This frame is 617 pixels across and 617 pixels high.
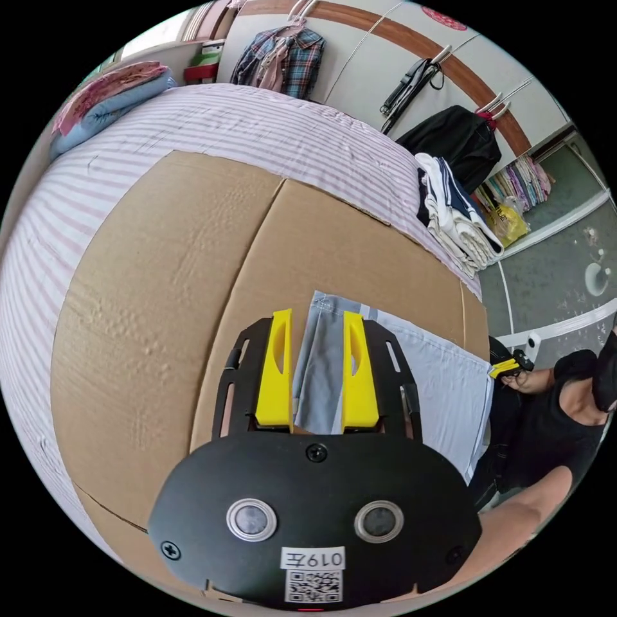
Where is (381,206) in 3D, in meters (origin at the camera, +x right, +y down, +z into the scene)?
(0.192, -0.288, 0.417)

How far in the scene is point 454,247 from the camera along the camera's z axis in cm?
48.7

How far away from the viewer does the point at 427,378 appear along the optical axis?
31.2 centimetres

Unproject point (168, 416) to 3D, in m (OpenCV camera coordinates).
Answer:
(-0.180, 0.130, 0.163)

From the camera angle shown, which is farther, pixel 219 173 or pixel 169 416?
pixel 219 173

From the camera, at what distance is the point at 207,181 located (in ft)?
0.839

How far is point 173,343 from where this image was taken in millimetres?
189

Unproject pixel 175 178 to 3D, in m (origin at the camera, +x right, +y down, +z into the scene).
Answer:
(-0.264, -0.264, 0.233)

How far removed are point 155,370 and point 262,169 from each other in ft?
1.347

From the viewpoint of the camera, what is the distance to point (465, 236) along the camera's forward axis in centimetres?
44.3

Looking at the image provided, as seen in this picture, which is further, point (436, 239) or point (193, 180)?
point (436, 239)

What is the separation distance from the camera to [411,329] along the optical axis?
32.3 centimetres

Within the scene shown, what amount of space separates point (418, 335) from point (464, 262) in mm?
473

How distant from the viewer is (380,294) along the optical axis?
31.6cm

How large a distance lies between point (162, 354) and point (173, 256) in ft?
0.452

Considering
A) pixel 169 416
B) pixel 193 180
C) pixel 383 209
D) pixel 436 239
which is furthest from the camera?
pixel 436 239

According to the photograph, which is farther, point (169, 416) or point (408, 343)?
point (408, 343)

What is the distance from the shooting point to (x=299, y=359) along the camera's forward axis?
239 millimetres

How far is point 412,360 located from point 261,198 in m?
0.411

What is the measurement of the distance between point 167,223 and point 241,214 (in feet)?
0.414

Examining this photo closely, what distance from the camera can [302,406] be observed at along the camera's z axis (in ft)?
0.738

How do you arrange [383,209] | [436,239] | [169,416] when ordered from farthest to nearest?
1. [436,239]
2. [383,209]
3. [169,416]

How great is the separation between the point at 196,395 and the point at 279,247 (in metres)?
0.240
